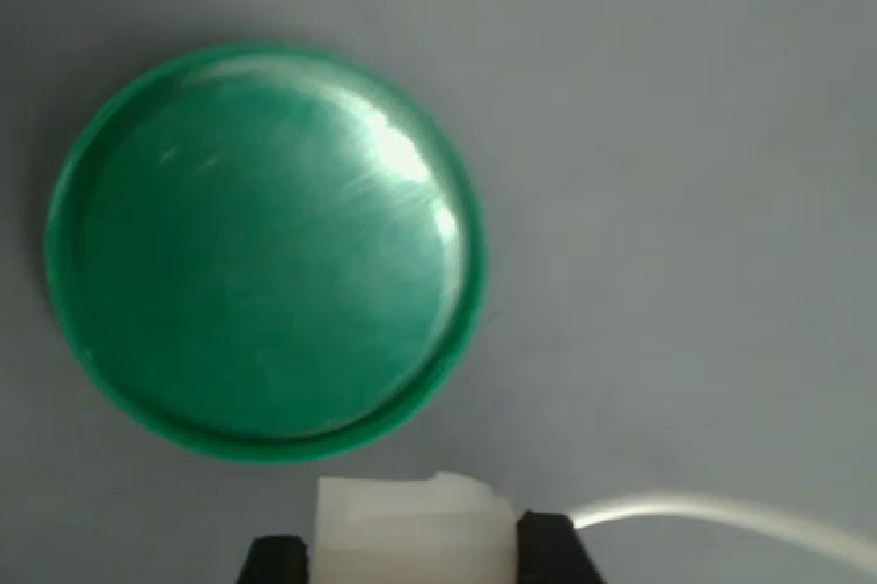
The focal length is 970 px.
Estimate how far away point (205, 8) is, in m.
0.179
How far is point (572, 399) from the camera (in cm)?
21.0
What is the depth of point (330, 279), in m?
0.193
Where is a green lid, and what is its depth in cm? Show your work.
Position in the image: (263, 219)
Edge pixels: (47, 253), (480, 253)
Apparent size = 480 − 47 = 433 px
True size ≈ 8.3 cm
Distance from the camera = focal length × true size ÷ apparent size = 970 × 8.3 ÷ 433 = 18.6 cm
